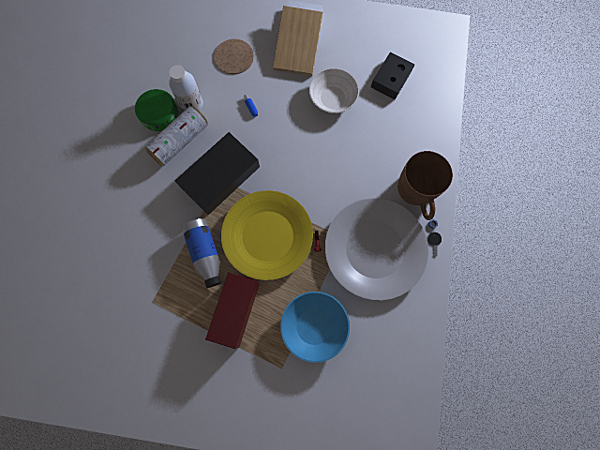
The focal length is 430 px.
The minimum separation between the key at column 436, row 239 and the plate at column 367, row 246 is 22 millimetres.
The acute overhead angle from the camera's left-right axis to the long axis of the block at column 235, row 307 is 73°.
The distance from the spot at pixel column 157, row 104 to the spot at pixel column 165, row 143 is 102 millimetres.
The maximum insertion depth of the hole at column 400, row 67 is 6 millimetres.
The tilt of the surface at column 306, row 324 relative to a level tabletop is 0°.
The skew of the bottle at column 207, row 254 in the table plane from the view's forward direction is 24°.
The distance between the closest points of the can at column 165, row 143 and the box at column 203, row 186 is 50 millimetres.
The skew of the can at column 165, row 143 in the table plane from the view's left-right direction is 47°.
